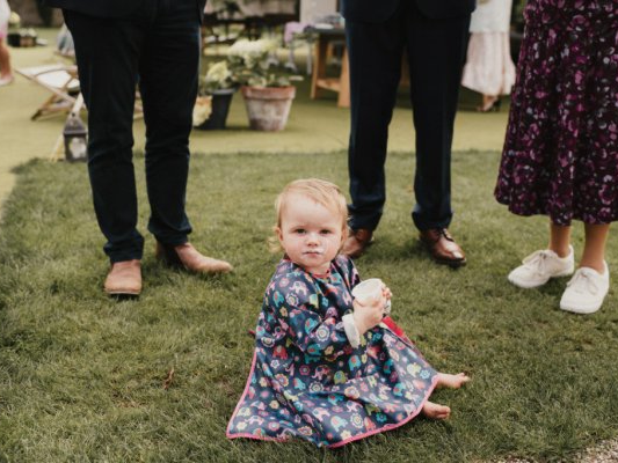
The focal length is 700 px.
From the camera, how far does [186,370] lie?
6.40 ft

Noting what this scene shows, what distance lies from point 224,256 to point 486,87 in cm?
475

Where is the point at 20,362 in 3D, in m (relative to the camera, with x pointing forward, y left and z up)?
(1.95, 0.80, -0.36)

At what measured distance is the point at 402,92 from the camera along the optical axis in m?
8.29

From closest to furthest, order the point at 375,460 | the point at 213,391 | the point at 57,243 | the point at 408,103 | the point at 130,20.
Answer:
the point at 375,460 → the point at 213,391 → the point at 130,20 → the point at 57,243 → the point at 408,103

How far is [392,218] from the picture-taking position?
3381mm

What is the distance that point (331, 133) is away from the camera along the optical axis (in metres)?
5.78

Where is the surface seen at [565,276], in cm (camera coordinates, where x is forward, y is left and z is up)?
(266, -97, -17)

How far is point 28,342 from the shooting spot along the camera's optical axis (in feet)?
6.82

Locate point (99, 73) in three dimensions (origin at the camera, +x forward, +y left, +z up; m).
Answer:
(2.24, 0.67, 0.51)

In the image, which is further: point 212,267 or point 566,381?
point 212,267

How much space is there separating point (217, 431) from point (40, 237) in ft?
5.43

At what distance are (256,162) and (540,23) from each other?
8.21 ft

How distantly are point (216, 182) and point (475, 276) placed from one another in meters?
1.81

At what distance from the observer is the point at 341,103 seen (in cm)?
722

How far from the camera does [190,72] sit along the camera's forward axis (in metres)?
2.45

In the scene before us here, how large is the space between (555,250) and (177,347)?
1.45m

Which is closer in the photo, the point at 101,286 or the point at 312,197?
the point at 312,197

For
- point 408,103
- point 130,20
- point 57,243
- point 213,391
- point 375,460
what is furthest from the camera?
point 408,103

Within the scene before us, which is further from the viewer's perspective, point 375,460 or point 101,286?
point 101,286

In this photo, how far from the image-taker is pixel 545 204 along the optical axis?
95.8 inches

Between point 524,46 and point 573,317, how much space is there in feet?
3.03

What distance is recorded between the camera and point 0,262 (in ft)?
8.80
